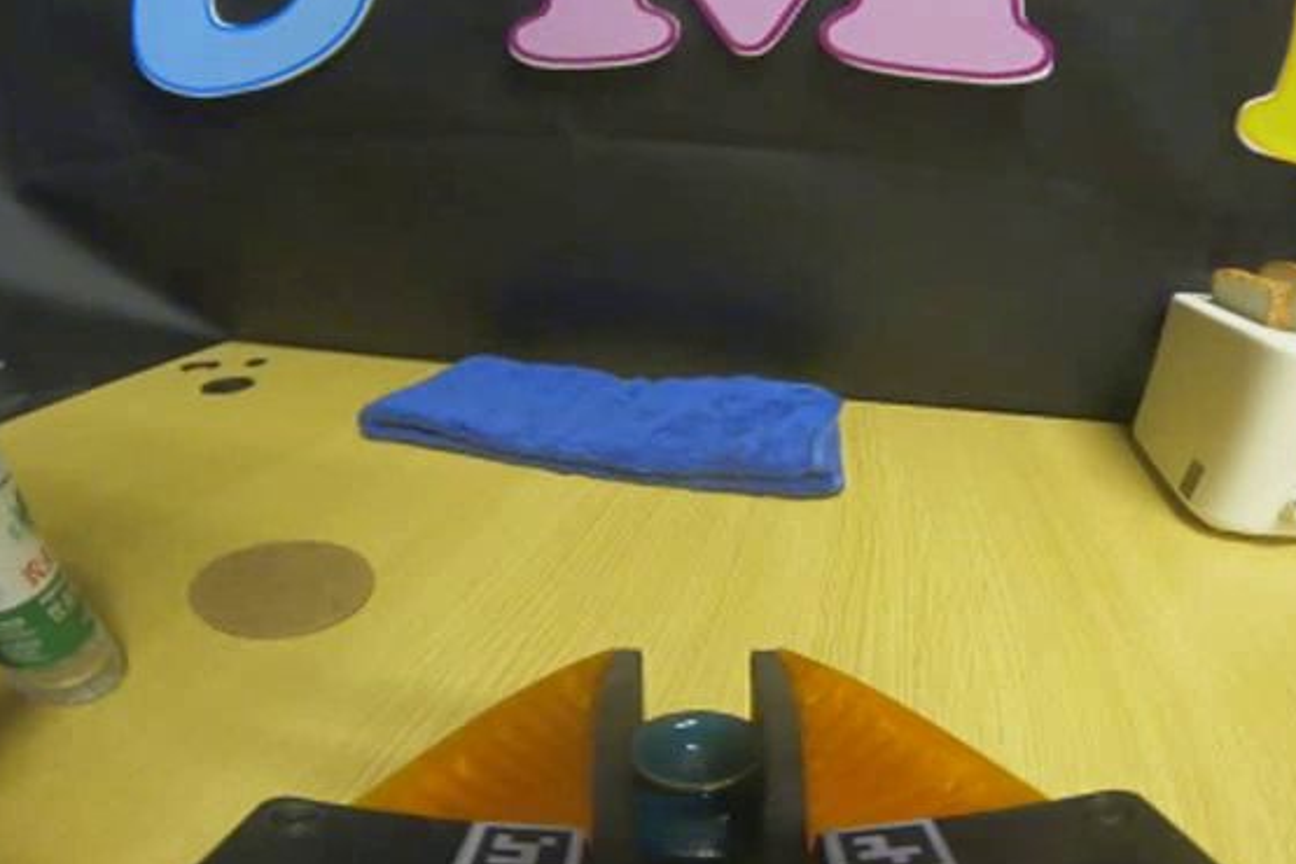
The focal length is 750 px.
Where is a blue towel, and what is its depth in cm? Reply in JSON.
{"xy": [694, 433], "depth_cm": 51.3}
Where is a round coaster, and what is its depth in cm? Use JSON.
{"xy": [279, 589], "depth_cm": 32.8}
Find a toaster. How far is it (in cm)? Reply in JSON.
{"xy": [1264, 414], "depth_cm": 37.3}
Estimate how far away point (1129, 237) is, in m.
0.501
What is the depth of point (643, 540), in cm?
41.2
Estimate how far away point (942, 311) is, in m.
0.565
